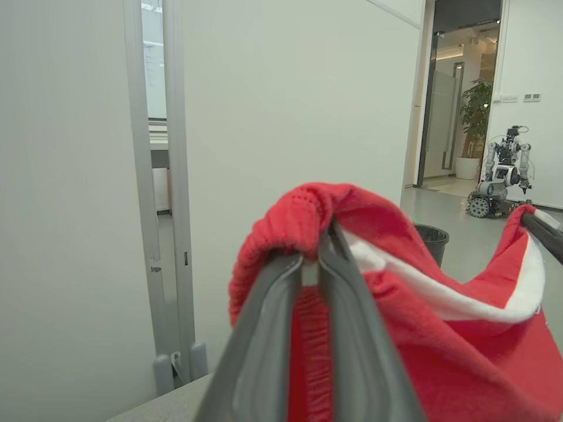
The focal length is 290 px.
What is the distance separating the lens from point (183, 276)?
72.4cm

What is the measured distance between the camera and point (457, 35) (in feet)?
12.812

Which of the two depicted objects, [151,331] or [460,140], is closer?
[151,331]

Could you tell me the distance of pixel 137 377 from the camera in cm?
71.4

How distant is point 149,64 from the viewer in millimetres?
590

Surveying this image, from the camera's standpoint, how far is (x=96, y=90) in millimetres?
547

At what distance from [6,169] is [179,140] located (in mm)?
301

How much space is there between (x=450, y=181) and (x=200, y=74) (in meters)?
4.705

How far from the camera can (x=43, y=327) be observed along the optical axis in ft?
1.899

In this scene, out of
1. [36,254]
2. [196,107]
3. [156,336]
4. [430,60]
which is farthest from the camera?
[430,60]

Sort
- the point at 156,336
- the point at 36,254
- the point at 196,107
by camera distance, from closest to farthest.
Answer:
the point at 36,254 < the point at 196,107 < the point at 156,336

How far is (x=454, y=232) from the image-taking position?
2.500m

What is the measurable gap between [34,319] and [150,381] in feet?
1.027

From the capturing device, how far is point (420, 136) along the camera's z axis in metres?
4.203

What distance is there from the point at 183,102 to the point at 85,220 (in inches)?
12.44

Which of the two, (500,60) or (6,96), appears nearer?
(6,96)

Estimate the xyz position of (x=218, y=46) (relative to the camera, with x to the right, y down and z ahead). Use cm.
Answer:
(-14.4, -37.9, 65.1)

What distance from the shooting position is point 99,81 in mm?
547

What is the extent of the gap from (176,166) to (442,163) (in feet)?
15.498

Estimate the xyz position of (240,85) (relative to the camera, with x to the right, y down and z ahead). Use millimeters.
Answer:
(-101, -312, 703)

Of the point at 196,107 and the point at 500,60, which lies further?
the point at 500,60

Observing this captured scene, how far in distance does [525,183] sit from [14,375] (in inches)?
163.51

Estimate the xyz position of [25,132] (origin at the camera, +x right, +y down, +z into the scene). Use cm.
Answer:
(-44.3, -13.6, 50.1)
